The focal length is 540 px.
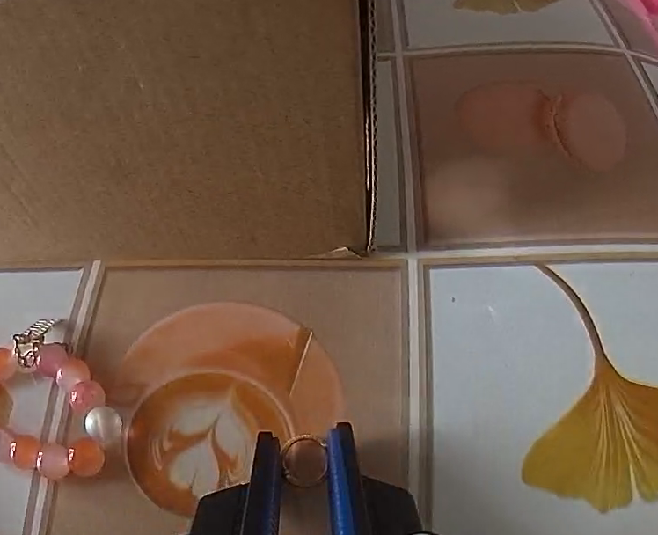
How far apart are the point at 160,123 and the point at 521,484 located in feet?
0.39

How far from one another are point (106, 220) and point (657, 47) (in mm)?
239

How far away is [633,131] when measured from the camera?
17.0cm

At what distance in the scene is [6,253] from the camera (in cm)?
16.2

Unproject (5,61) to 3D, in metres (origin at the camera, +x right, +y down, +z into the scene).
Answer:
(-0.067, -0.045, 0.094)

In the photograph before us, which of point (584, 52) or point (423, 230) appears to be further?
point (584, 52)

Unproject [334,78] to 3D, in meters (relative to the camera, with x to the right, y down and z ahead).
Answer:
(0.001, -0.037, 0.101)

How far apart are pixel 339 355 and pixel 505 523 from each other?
0.06 meters

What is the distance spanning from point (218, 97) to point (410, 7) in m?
0.16

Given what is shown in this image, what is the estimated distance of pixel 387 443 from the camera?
127 mm

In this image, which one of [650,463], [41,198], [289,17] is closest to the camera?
[289,17]

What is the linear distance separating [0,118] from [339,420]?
4.41 inches

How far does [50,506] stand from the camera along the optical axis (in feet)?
0.40

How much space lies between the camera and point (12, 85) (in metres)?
0.10

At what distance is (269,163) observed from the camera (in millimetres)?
124

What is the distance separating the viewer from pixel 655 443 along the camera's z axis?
0.377 feet

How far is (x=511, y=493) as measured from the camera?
0.381 ft

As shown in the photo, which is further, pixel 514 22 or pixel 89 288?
pixel 514 22

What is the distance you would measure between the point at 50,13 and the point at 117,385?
0.10 metres

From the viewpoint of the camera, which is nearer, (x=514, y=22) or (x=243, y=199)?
(x=243, y=199)

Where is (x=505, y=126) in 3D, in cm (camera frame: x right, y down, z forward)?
(6.2, -5.0, 17.8)

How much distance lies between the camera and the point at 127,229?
14.8 cm

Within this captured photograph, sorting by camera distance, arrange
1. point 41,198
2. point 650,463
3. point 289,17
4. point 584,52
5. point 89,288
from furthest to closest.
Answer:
point 584,52 > point 89,288 > point 41,198 > point 650,463 > point 289,17
